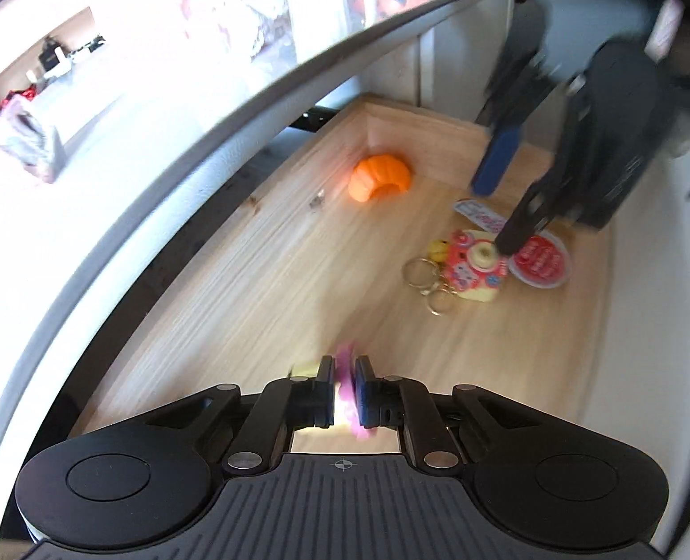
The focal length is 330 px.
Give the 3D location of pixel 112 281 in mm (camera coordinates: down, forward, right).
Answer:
(0, 105, -86)

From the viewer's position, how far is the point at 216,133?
138 mm

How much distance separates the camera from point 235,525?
0.042 metres

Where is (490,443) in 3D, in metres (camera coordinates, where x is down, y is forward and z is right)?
(0.035, 0.063, 0.032)

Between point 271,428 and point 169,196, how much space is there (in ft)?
0.318

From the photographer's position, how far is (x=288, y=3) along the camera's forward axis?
0.253 meters

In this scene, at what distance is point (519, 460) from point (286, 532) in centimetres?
4.8

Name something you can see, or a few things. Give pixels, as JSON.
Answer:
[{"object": "drawer", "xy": [270, 274]}]

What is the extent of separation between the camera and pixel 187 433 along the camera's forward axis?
66 mm

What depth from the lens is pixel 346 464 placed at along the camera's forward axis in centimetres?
6.1

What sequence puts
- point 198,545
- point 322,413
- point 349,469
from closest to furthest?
1. point 198,545
2. point 349,469
3. point 322,413

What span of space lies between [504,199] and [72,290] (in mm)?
316

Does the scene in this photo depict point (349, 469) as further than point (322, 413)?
No

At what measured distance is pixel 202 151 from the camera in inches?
5.24

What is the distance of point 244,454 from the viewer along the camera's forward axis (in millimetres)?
62

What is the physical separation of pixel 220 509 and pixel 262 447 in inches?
0.79

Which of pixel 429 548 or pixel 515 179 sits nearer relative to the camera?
pixel 429 548

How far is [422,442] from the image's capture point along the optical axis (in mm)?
67
